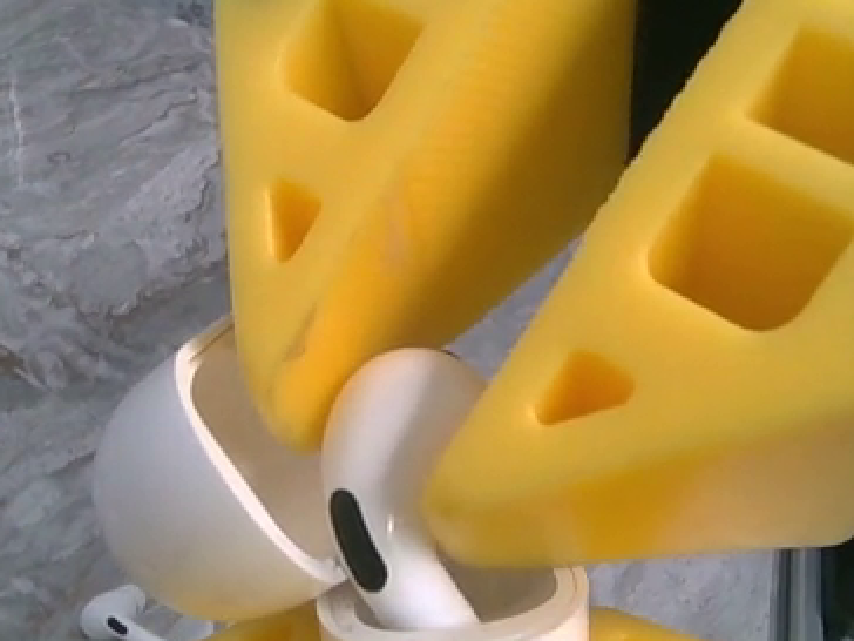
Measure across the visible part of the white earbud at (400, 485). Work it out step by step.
Real size ~ 2.1 cm
Edge pixels: (398, 627), (403, 350)
Size in pixels = sqrt((403 - 398)**2 + (627 - 350)**2) = 277 px
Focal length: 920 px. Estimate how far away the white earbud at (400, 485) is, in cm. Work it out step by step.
Depth = focal length * real size / size in pixels = 920 * 2.1 / 277 = 7.0 cm
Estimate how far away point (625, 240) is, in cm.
6.3
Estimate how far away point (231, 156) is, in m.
0.076
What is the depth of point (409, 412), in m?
0.069
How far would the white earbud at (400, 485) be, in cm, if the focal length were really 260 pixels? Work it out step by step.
Depth = focal length * real size / size in pixels = 260 * 2.1 / 277 = 2.0 cm
